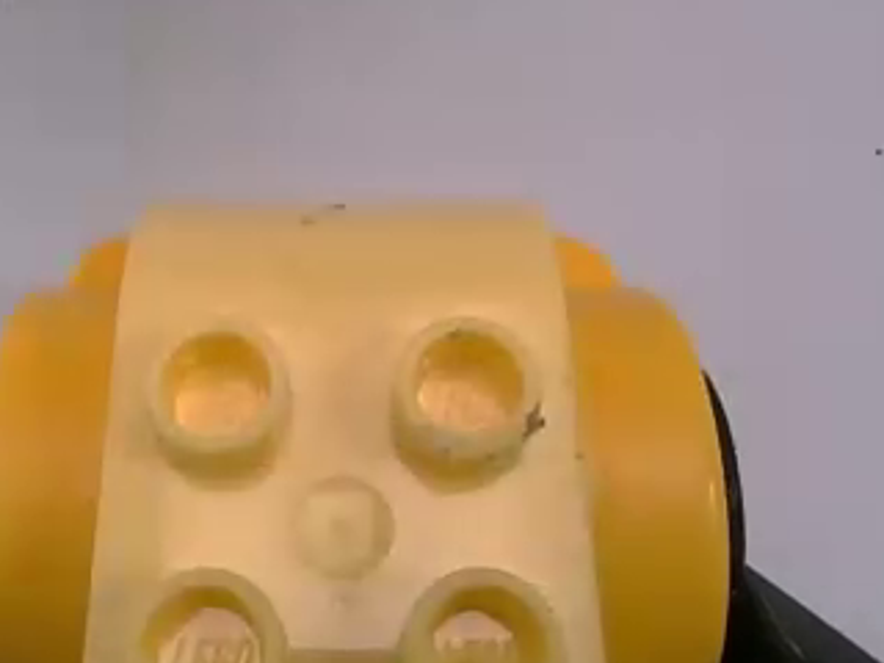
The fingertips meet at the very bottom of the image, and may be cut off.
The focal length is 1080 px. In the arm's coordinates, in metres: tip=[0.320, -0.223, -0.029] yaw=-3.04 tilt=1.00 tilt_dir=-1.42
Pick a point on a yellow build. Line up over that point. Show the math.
Yellow build: at (346, 551)
Where the gripper would land: (330, 633)
Gap right in the image ≈ 0.004 m
Gap up in the image ≈ -0.001 m
Image right, in the arm's axes = (cos(yaw), sin(yaw)) = (cos(-3.04), sin(-3.04)) = (-0.995, -0.101)
Image up, in the arm's axes = (-sin(yaw), cos(yaw)) = (0.101, -0.995)
Move = gap right · image right + gap up · image up = 0.004 · (-0.995, -0.101) + (-0.001) · (0.101, -0.995) = (-0.004, 0.001) m
New position = tip + move = (0.320, -0.223) + (-0.004, 0.001) = (0.316, -0.222) m
Distance to move = √((-0.004)² + 0.001²) = 0.004 m
Already lined up (within 0.02 m)? 0.004 < 0.02, so yes
